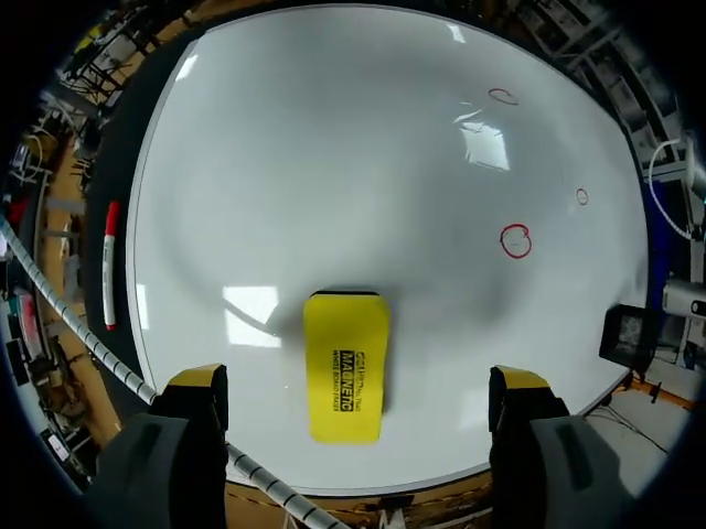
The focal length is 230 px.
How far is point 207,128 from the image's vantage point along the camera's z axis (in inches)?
5.63

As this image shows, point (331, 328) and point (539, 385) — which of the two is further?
point (331, 328)

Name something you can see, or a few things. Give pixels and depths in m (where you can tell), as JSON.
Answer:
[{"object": "marker", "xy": [108, 266]}, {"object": "eraser", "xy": [348, 367], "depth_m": 0.132}]

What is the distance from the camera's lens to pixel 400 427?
0.531 feet

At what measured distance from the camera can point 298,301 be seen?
0.154m

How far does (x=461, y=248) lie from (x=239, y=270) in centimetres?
16.1

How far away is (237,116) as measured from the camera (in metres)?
0.145

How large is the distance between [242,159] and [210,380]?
15.3 cm

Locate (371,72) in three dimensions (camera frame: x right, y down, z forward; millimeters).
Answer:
(11, -175, 151)

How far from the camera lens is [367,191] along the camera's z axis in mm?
154

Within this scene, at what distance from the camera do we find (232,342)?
152 mm

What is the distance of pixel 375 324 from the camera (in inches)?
5.24

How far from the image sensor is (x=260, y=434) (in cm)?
15.5

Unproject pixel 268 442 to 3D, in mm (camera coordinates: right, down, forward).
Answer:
(-82, 157, 156)

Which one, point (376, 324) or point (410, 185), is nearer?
point (376, 324)

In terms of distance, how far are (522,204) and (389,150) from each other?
12.5cm

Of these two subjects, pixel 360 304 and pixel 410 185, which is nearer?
pixel 360 304

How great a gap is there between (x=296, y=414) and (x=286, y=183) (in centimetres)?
17.8
